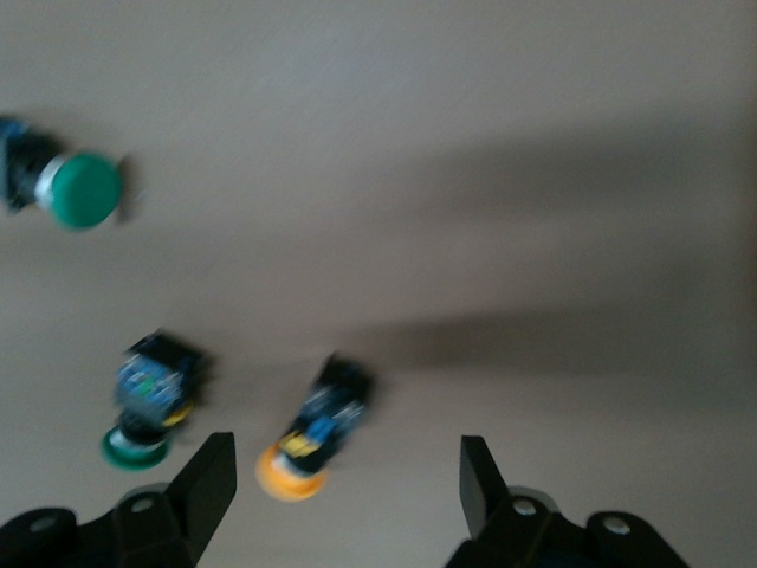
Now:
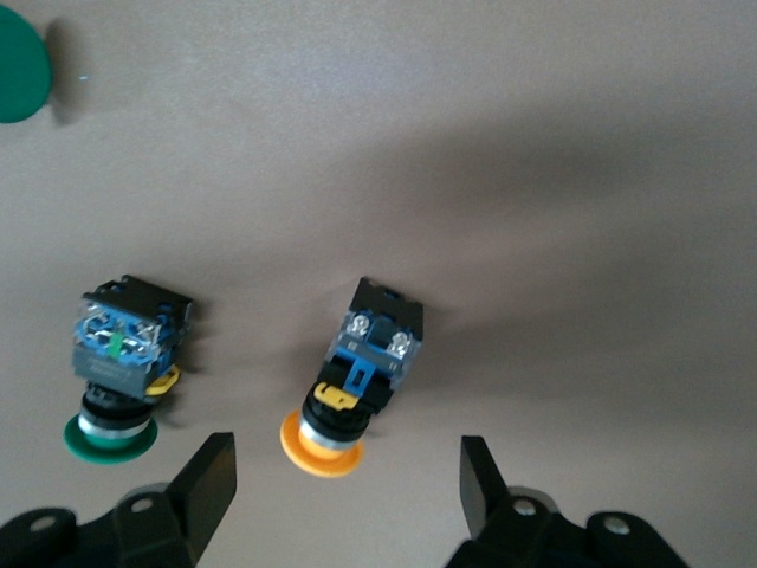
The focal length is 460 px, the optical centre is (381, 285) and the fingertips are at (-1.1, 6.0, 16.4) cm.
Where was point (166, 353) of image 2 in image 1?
[184, 392]
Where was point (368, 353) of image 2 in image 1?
[327, 414]
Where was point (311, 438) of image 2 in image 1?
[281, 471]
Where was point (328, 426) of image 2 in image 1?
[295, 462]
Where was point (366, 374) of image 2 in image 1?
[324, 430]
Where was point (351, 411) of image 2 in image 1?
[310, 455]
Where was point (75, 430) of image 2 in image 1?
[107, 444]
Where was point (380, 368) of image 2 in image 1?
[337, 425]
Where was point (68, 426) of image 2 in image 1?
[102, 440]
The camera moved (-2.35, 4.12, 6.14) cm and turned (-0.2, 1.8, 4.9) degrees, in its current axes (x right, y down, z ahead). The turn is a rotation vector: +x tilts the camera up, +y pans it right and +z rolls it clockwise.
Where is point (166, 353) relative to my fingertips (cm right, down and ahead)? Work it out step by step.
In image 1: (184, 392)
Lens distortion: small
With the camera's turn undone = (184, 392) rotated by (0.2, -1.8, -4.9) degrees = (177, 409)
Shift in y = 409 - 353 = 56 px
Pixels from centre = 409 - 285 = 124 px
Depth = (focal length * move down - pixels from centre * move ahead) / shift = (460 * 4.12 - 124 * 6.14) / 56 = (1895.2 - 761.36) / 56 = 1133.84 / 56 = 20.2 cm
Right of the camera = (x - centre x) * depth / focal length = (166 - 381) * 20.2 / 460 = -9.4 cm
Down from the camera = (y - centre y) * depth / focal length = (353 - 285) * 20.2 / 460 = 3.0 cm
Offset = (right, down, depth) - fingertips = (-9.4, 3.0, 20.2) - (-1.1, 6.0, 16.4) = (-8.3, -3.0, 3.8) cm
Between the fingers? no
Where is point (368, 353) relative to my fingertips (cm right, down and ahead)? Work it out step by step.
In image 1: (327, 414)
Lens distortion: small
With the camera's turn undone = (327, 414) rotated by (0.2, -1.8, -4.9) degrees = (324, 418)
Shift in y = 418 - 353 = 65 px
Pixels from centre = 418 - 285 = 133 px
Depth = (focal length * move down - pixels from centre * move ahead) / shift = (460 * 4.12 - 133 * 6.14) / 65 = (1895.2 - 816.62) / 65 = 1078.58 / 65 = 16.6 cm
Right of the camera = (x - centre x) * depth / focal length = (368 - 381) * 16.6 / 460 = -0.5 cm
Down from the camera = (y - centre y) * depth / focal length = (353 - 285) * 16.6 / 460 = 2.5 cm
Offset = (right, down, depth) - fingertips = (-0.5, 2.5, 16.6) - (-1.1, 6.0, 16.4) = (0.6, -3.5, 0.2) cm
Between the fingers? no
